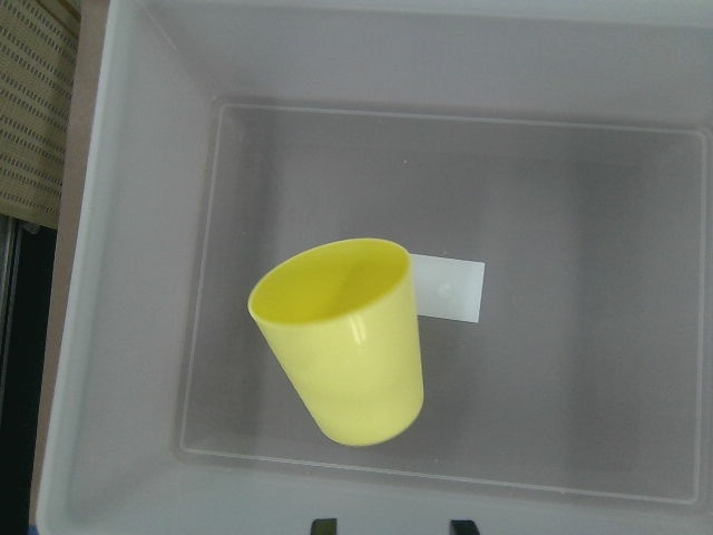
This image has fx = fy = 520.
The cup at [347, 340] or pixel [242, 507]: which one is farther away from the camera?
=> pixel [242, 507]
Along the viewing direction, how far away is pixel [202, 323] in m? No need to be exact.
=> approximately 0.31 metres
Tell me the distance from the viewpoint to pixel [679, 394]. Give it in m. No need to be exact.
=> approximately 0.29 metres
Now find how far the cup at [347, 340] is from pixel [679, 394]. Give it in m. No need to be exact.
=> approximately 0.19 metres
What's the distance between pixel [261, 249] and pixel [242, 507] in m? No need to be exact.
=> approximately 0.14 metres
Camera-to-pixel [612, 264] range in m? No need to be exact.
=> approximately 0.30 metres
For this image, determine the depth of pixel [560, 59]. Give it in m. No need to be exact.
=> approximately 0.26 metres
